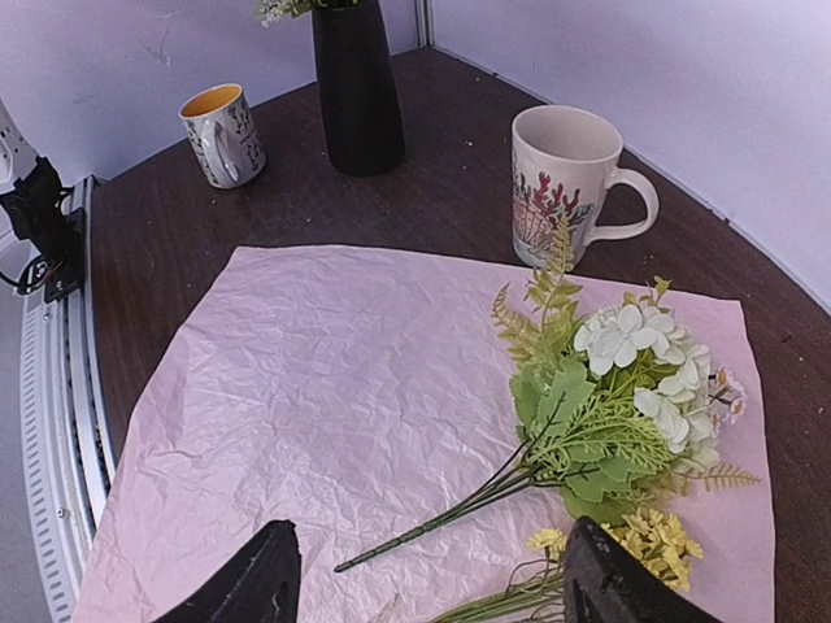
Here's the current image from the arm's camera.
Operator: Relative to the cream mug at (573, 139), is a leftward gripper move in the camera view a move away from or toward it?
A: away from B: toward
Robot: A: away from
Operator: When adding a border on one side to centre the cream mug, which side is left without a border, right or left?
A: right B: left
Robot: B: left
